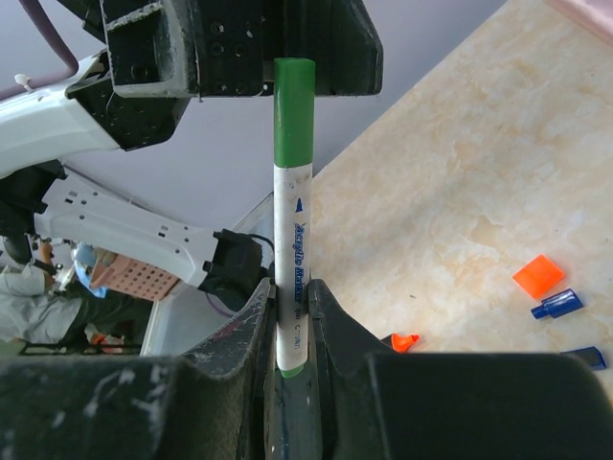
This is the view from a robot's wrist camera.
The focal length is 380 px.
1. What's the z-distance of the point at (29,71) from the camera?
59.4 centimeters
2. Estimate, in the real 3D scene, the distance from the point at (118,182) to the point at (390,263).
59.7 centimeters
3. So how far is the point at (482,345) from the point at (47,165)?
47.4 centimeters
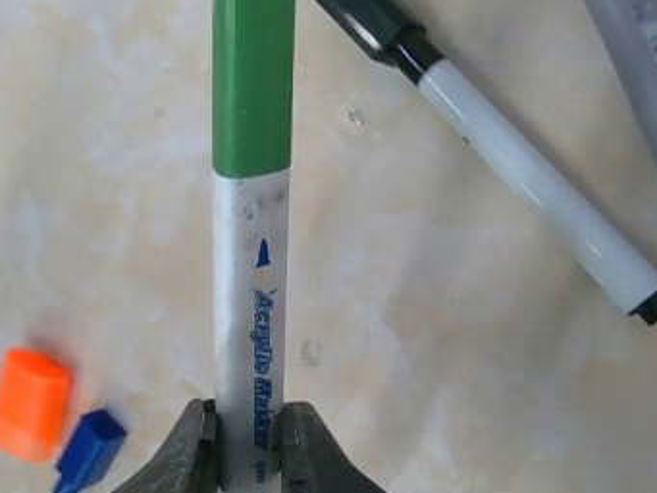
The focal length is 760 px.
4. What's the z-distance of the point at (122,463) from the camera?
23.5 centimeters
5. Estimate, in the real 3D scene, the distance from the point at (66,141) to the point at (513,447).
16.3 centimeters
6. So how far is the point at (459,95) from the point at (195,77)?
8.0 centimeters
